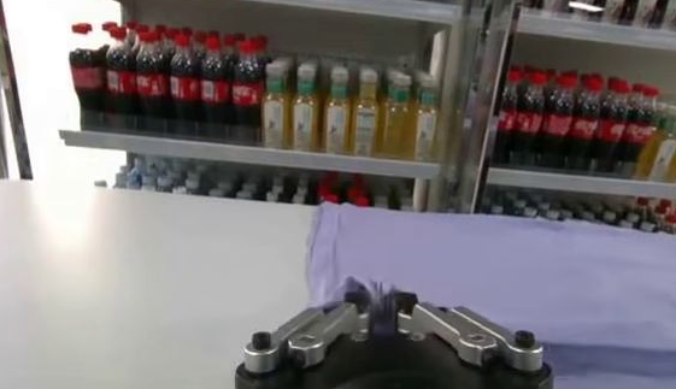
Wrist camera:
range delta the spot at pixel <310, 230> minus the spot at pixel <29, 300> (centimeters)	12.3
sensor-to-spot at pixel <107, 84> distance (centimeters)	94.2
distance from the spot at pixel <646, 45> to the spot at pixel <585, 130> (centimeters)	23.1
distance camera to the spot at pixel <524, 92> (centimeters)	94.7
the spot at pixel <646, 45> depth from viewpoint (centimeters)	90.1
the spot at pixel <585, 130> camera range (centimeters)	95.4
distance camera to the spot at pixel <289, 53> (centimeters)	122.9
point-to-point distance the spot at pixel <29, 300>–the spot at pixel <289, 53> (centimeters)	109.3
